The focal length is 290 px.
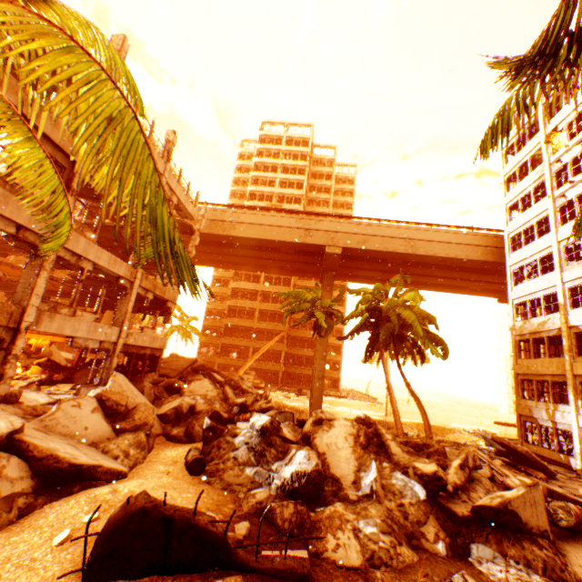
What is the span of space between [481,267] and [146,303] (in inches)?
1241

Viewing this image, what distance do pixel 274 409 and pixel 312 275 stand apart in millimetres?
27465

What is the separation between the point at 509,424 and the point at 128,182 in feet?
162

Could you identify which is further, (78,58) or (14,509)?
(14,509)

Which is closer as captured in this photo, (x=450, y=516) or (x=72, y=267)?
(x=450, y=516)

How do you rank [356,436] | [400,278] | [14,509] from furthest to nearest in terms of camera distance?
[400,278]
[356,436]
[14,509]

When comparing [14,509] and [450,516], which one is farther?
[450,516]

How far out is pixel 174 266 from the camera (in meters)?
3.19

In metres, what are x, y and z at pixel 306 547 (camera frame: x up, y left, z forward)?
(-5.50, -0.34, 6.23)

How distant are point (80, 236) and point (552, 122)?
31.8m

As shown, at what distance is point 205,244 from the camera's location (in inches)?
1350

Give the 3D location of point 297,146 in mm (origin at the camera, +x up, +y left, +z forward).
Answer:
(28094, -1329, 56719)

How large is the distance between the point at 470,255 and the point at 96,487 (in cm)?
3251

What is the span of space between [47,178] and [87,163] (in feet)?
6.31

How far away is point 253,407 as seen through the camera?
13.7 m

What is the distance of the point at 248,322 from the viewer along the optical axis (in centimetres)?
4550

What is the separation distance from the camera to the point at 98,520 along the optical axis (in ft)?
17.9

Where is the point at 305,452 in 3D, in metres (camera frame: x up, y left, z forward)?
(-4.94, -0.43, 8.91)

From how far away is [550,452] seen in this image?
1923cm

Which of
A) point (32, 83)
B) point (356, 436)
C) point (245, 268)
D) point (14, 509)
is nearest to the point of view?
point (32, 83)

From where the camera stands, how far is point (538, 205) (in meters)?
22.7

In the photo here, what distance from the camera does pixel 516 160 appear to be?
1012 inches

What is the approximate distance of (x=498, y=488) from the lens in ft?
35.3
